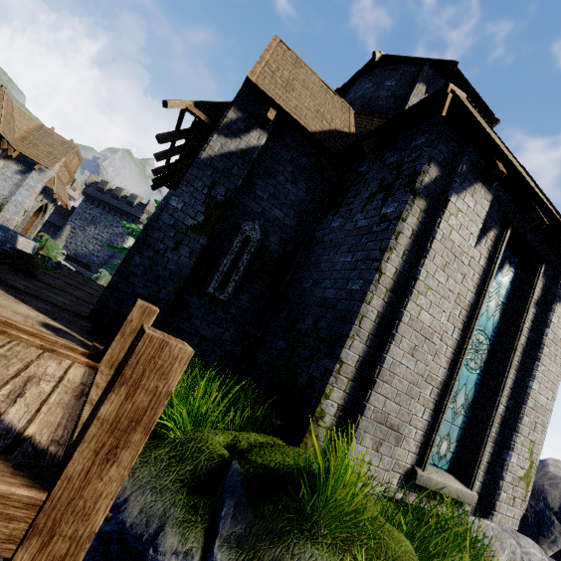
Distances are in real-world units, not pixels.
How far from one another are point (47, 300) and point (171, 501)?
226 inches

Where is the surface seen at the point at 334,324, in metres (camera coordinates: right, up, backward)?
(0.87, -0.70, -5.05)

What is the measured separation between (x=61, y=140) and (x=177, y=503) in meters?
32.6

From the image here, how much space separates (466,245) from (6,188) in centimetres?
3108

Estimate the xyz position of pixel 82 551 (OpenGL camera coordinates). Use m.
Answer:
(-1.13, -1.55, -1.84)

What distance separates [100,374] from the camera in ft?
13.6

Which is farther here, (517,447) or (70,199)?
(70,199)

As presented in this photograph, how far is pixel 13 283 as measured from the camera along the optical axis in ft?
22.1

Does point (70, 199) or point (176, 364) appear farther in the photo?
point (70, 199)

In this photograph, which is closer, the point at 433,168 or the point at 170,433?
the point at 170,433

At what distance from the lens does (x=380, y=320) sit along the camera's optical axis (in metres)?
4.87

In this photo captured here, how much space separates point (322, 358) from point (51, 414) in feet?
11.0

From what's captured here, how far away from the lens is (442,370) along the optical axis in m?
5.48

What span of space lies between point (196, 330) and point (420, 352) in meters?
4.31

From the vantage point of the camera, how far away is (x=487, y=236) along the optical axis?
5987 millimetres

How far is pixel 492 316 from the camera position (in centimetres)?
635

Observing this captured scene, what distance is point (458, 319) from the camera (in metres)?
5.65

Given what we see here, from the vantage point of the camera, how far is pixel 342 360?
181 inches

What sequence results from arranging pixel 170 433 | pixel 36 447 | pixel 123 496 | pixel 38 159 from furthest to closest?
1. pixel 38 159
2. pixel 170 433
3. pixel 123 496
4. pixel 36 447

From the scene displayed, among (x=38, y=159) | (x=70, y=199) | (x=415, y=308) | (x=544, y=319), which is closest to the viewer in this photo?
(x=415, y=308)

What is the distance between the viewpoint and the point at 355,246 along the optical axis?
226 inches

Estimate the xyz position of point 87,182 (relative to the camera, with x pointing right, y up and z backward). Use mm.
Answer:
(-28082, 14285, -47102)

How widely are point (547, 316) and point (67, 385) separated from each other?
8.60 m
